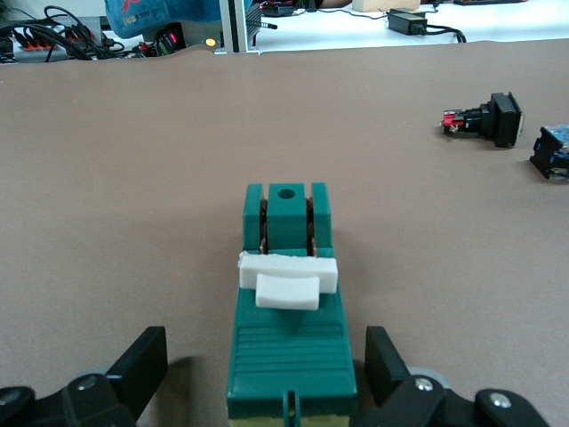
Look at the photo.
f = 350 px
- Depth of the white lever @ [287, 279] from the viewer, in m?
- 0.127 m
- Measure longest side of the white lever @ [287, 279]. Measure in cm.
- 3.7 cm
